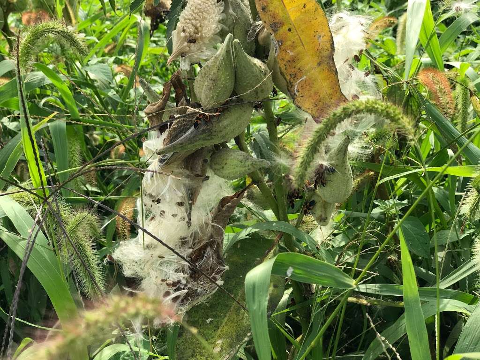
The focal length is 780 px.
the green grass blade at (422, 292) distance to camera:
738 millimetres
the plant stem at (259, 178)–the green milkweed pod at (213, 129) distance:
92 millimetres
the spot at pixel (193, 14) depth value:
681 millimetres
